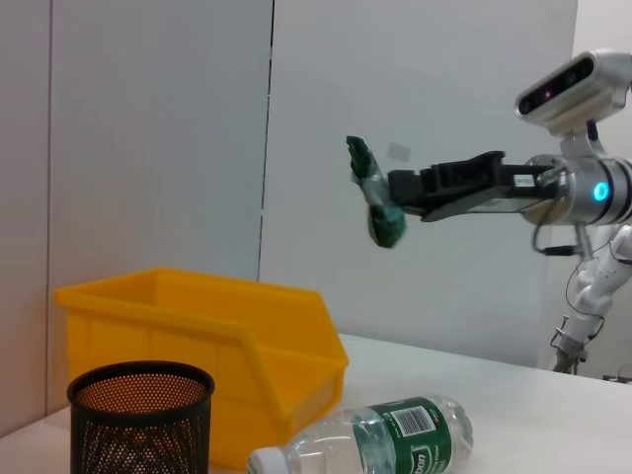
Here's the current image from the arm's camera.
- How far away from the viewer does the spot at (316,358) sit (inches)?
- The spot at (316,358) sits about 21.7 inches away.
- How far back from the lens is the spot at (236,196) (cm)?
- 81.1 centimetres from the camera.
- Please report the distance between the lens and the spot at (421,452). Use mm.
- Around 430 millimetres.
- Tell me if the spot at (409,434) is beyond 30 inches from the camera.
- No.
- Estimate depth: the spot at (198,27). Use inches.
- The camera is 27.0 inches from the spot at (198,27).
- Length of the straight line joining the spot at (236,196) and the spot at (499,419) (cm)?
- About 42.8 centimetres apart.
